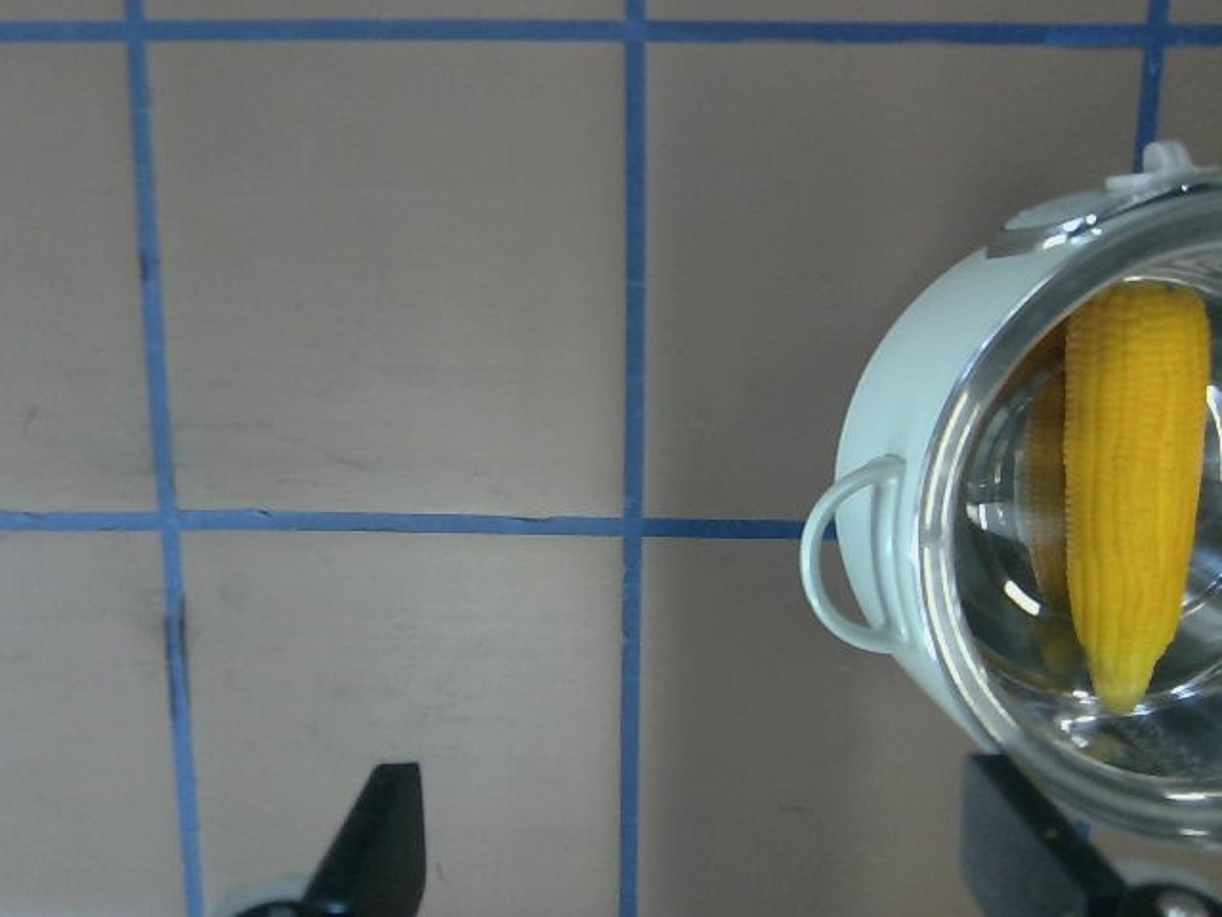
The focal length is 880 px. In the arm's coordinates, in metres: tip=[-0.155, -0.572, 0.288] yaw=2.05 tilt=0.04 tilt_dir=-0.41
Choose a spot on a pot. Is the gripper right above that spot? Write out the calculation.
Pot: at (919, 505)
Spot straight below the gripper: (658, 500)
Gap right in the image ≈ 0.089 m
Gap up in the image ≈ 0.021 m
Image right, in the arm's axes = (cos(yaw), sin(yaw)) = (cos(2.05), sin(2.05)) = (-0.461, 0.887)
Image up, in the arm's axes = (-sin(yaw), cos(yaw)) = (-0.887, -0.461)
Move = gap right × image right + gap up × image up = 0.089 × (-0.461, 0.887) + 0.021 × (-0.887, -0.461) = (-0.060, 0.069) m
Goal = tip + move = (-0.155, -0.572) + (-0.060, 0.069) = (-0.215, -0.503) m
Distance to move = √((-0.060)² + 0.069²) = 0.091 m
Lined up (within 0.02 m)? 0.091 ≥ 0.02, so no
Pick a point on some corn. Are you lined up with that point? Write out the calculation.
Corn: at (1138, 339)
Spot straight below the gripper: (658, 500)
Gap right in the image ≈ 0.184 m
Gap up in the image ≈ 0.078 m
Image right, in the arm's axes = (cos(yaw), sin(yaw)) = (cos(2.05), sin(2.05)) = (-0.461, 0.887)
Image up, in the arm's axes = (-sin(yaw), cos(yaw)) = (-0.887, -0.461)
Move = gap right × image right + gap up × image up = 0.184 × (-0.461, 0.887) + 0.078 × (-0.887, -0.461) = (-0.154, 0.127) m
Goal = tip + move = (-0.155, -0.572) + (-0.154, 0.127) = (-0.309, -0.445) m
Distance to move = √((-0.154)² + 0.127²) = 0.200 m
Lined up (within 0.02 m)? 0.200 ≥ 0.02, so no
